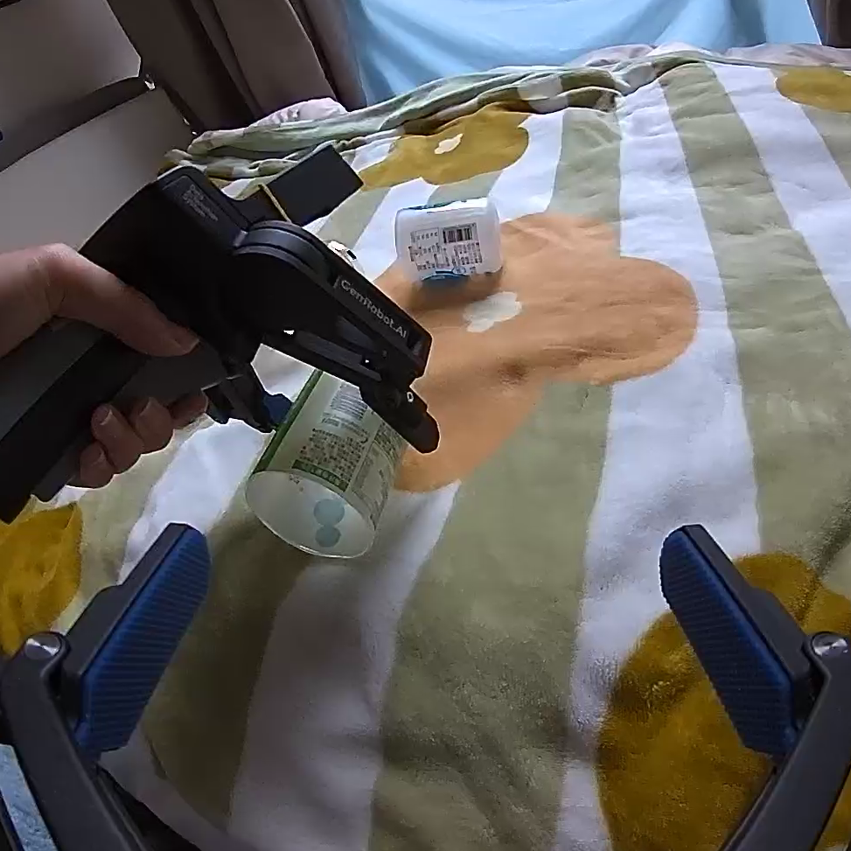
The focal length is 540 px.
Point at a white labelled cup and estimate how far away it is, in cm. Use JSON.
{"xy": [449, 241], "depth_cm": 39.6}
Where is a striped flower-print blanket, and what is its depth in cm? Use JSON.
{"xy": [737, 351], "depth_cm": 25.7}
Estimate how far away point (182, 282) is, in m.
0.171
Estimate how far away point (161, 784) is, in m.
0.184
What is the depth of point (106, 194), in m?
0.992
